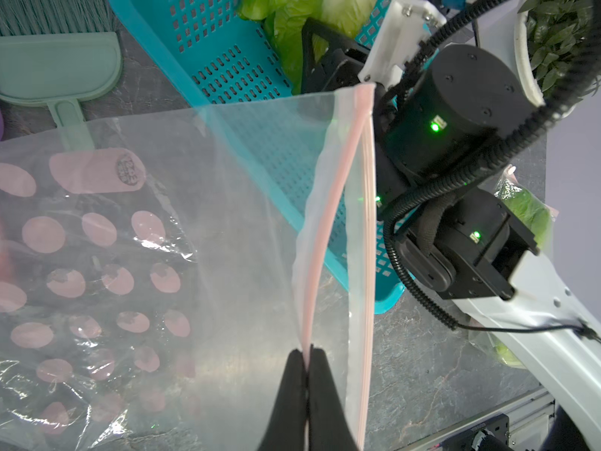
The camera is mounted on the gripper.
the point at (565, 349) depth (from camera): 7 inches
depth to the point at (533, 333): 7 inches
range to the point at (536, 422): 24 inches
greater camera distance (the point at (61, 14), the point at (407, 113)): the point at (61, 14)
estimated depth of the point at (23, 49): 9 inches
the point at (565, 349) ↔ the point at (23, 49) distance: 19 inches
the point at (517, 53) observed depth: 12 inches
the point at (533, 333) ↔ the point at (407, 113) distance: 7 inches
